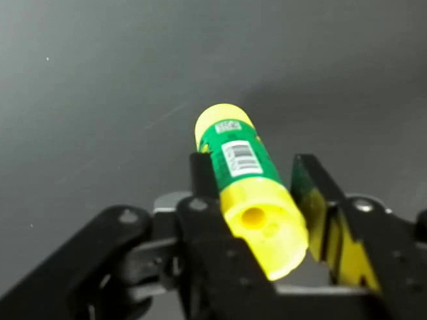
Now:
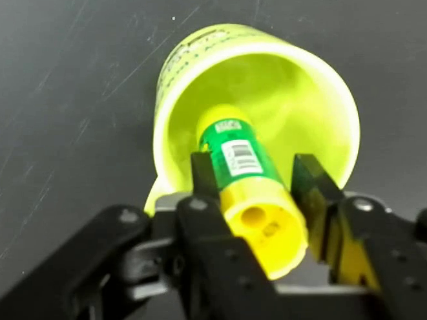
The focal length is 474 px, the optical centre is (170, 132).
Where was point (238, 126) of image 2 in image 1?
moved
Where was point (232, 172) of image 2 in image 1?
moved
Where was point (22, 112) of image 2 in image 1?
[416, 136]
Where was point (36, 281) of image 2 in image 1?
on the gripper
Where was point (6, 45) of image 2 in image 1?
[401, 75]
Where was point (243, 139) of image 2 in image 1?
moved
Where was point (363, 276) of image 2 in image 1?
on the gripper
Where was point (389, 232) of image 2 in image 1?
on the gripper
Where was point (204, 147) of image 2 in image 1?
moved
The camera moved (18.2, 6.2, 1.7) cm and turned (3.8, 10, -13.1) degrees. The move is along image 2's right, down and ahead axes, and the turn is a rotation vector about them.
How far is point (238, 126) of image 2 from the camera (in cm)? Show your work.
Same point in image 1: it moved, so can't triangulate
Depth by eye: about 19.0 cm
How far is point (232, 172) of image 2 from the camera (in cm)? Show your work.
Same point in image 1: it moved, so can't triangulate
Depth by eye: about 16.2 cm
